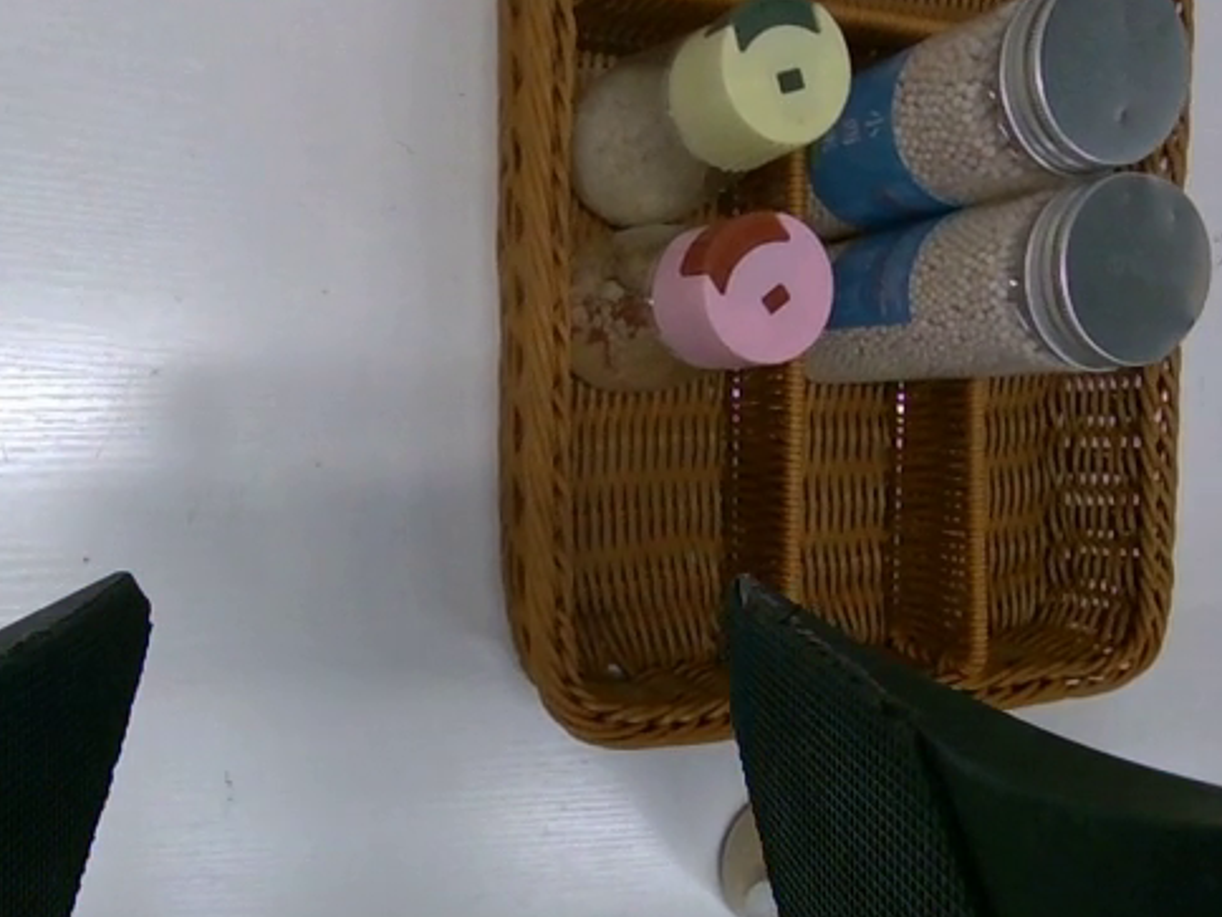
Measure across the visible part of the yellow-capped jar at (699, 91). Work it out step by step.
True span ≈ 4.6 cm
Endpoints: (675, 43), (739, 172)
Apparent span = √((739 - 675)² + (172 - 43)²) = 144 px
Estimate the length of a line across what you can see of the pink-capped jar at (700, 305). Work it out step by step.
True span ≈ 4.5 cm
Endpoints: (690, 228), (709, 371)
Apparent span = √((709 - 690)² + (371 - 228)²) = 144 px
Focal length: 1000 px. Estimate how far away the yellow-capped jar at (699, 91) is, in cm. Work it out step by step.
Depth = focal length · true span / apparent span = 1000 · 4.6 / 144 = 31.9 cm
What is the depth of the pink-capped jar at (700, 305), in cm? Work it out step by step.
Depth = focal length · true span / apparent span = 1000 · 4.5 / 144 = 31.2 cm
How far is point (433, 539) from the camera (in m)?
0.39
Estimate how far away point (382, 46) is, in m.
0.38
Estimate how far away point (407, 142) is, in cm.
38.3
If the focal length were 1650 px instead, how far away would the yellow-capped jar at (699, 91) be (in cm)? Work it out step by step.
Depth = focal length · true span / apparent span = 1650 · 4.6 / 144 = 52.7 cm
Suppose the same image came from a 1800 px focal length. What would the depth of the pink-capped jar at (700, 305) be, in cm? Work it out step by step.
Depth = focal length · true span / apparent span = 1800 · 4.5 / 144 = 56.2 cm
